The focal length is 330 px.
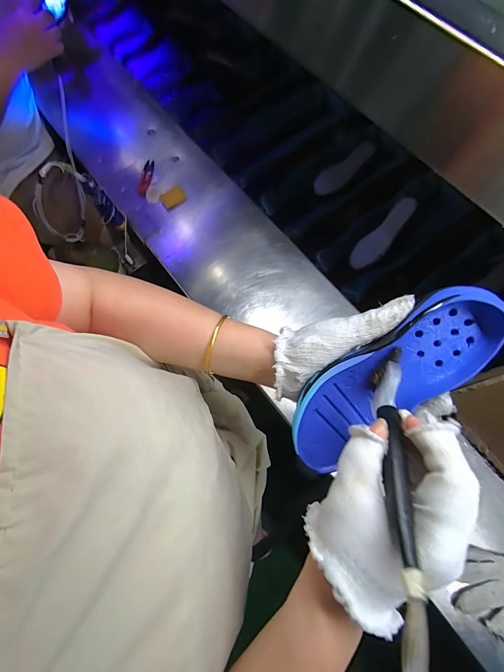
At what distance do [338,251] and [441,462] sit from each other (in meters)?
0.59

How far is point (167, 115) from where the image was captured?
0.79 metres

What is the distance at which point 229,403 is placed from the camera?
16.97 inches

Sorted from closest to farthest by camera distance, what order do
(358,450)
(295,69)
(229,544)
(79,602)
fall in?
(79,602) → (358,450) → (229,544) → (295,69)

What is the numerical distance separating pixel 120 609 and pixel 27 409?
4.06 inches

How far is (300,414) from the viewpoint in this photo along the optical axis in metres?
0.28

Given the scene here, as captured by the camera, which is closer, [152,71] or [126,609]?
[126,609]

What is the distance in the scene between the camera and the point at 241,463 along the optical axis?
39.3 centimetres

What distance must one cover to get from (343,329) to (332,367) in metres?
0.03

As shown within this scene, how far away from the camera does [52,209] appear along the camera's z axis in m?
0.81

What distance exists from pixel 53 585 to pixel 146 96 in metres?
0.96

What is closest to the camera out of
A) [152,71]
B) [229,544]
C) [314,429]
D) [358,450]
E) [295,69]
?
[358,450]

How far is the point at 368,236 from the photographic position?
27.33 inches

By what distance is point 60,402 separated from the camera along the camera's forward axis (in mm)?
165

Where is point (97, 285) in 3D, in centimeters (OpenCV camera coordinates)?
(-14.0, -4.6, 29.5)

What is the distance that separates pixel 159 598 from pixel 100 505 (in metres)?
0.06

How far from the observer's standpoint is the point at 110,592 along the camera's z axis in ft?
0.49

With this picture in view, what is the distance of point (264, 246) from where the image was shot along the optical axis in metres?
0.67

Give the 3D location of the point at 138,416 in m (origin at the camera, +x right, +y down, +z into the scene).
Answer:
(-0.069, 0.049, 0.198)

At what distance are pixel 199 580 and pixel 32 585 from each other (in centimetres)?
10.2

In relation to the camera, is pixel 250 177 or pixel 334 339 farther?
pixel 250 177

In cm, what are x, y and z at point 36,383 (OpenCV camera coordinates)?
(-10.8, 2.4, 16.3)

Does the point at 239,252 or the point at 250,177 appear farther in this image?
the point at 250,177
